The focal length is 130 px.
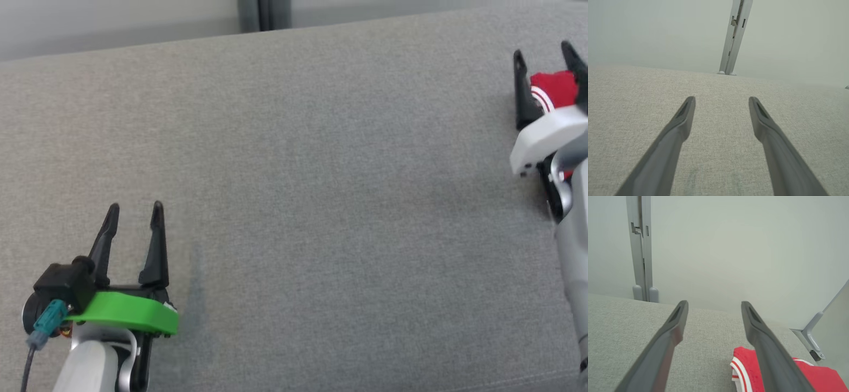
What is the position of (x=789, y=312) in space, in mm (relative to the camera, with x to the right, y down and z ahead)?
(401, 106, 793)

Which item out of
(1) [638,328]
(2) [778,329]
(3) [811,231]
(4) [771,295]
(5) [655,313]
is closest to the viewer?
(1) [638,328]

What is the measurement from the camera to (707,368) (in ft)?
0.763

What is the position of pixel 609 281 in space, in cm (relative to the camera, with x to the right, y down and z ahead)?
(-49.1, -5.7, 56.8)

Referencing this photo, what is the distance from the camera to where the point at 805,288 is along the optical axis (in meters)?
0.709

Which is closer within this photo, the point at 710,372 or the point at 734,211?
the point at 710,372

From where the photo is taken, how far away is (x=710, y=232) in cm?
51.2

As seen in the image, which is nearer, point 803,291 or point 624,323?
point 624,323

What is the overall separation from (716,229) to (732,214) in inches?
3.01

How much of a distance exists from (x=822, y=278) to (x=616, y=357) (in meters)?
0.854

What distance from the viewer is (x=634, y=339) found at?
238 millimetres

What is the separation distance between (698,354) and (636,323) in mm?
146

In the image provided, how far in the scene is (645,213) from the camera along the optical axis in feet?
1.475

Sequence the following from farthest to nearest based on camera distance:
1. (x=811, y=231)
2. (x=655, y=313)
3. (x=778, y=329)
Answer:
1. (x=811, y=231)
2. (x=778, y=329)
3. (x=655, y=313)

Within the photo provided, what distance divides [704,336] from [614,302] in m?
0.238

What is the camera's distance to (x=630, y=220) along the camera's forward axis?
0.455m

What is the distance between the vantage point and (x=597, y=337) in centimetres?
22.0

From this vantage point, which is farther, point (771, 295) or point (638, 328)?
point (771, 295)

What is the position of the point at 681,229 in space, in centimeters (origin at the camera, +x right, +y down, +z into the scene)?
(-13.8, -24.1, 49.3)

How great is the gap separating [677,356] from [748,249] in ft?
1.593

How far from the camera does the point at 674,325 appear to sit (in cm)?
7.9

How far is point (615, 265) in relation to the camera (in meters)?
0.534

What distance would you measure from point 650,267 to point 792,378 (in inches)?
24.20
